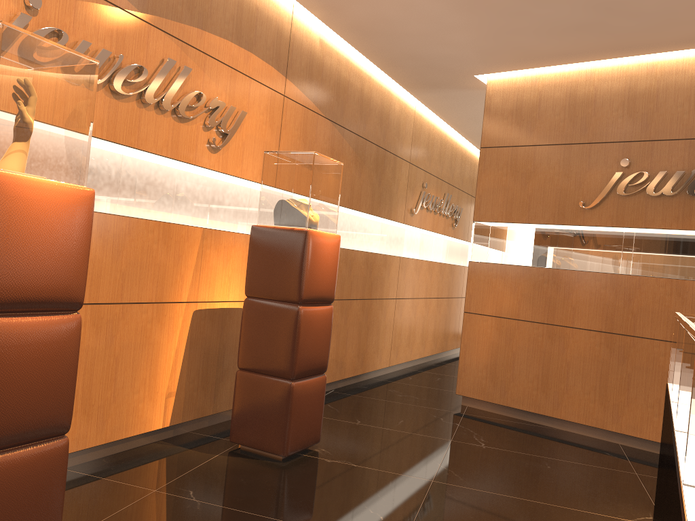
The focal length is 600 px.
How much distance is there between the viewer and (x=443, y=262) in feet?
28.9

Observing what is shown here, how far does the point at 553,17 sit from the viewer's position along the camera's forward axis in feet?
14.9

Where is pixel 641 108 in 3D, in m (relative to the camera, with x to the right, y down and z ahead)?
(2.52, -1.30, 5.16)

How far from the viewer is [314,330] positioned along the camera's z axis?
13.0 ft

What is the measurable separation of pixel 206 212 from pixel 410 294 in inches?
160

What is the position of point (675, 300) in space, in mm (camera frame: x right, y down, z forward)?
(2677, 324, 4910)

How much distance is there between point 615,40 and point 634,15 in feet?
1.54

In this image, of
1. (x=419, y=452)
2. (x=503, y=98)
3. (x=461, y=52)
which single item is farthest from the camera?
(x=503, y=98)

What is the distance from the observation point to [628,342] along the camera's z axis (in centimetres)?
511

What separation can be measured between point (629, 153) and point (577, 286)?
4.04 ft

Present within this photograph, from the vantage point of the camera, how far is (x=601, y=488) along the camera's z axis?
395 centimetres

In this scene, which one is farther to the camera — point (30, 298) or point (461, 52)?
point (461, 52)

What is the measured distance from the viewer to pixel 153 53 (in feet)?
11.8

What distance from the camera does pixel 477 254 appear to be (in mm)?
6013

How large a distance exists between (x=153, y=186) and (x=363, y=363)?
361 centimetres

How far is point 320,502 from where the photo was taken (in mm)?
3263

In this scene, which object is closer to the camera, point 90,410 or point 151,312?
point 90,410

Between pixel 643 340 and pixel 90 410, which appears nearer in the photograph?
pixel 90 410

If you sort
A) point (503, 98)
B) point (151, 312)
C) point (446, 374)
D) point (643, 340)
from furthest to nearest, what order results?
1. point (446, 374)
2. point (503, 98)
3. point (643, 340)
4. point (151, 312)

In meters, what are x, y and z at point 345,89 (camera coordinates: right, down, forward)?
(-0.02, -1.63, 5.73)

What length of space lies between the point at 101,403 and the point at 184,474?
0.63 meters

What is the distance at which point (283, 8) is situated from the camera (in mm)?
4736

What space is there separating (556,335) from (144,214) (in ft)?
12.3
